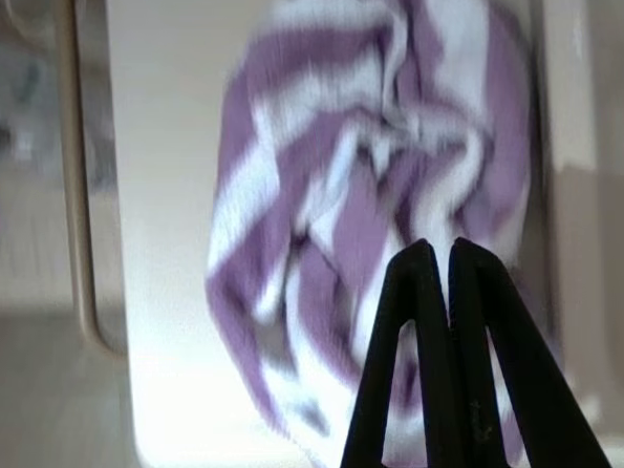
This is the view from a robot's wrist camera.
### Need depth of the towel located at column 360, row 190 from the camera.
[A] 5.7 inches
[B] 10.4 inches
B

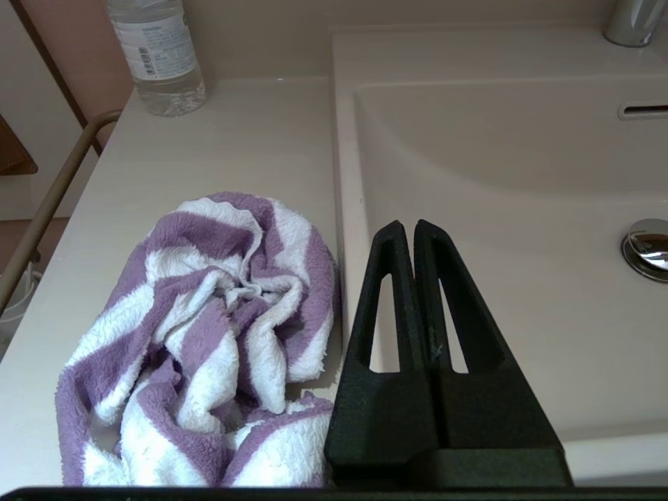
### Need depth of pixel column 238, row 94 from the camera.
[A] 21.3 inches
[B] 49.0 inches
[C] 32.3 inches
A

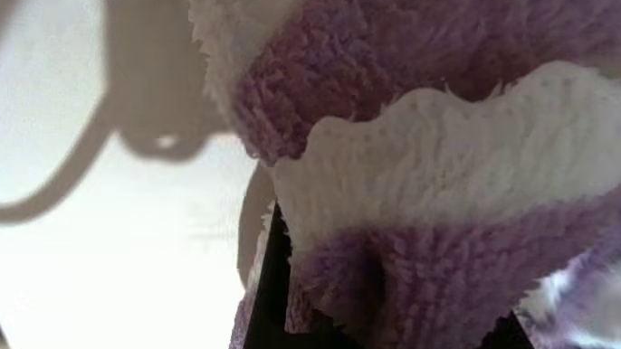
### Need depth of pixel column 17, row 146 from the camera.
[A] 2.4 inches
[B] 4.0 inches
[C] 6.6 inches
C

